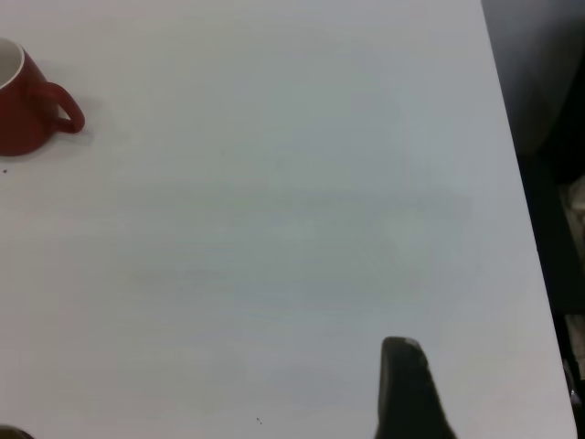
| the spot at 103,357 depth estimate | 47.4 centimetres |
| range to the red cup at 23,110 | 51.9 centimetres |
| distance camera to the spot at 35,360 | 47.2 centimetres |
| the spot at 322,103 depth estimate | 60.6 centimetres |
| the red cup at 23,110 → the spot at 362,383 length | 39.2 centimetres |
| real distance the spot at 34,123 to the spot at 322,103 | 29.1 centimetres |
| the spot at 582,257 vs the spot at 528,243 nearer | the spot at 528,243 |
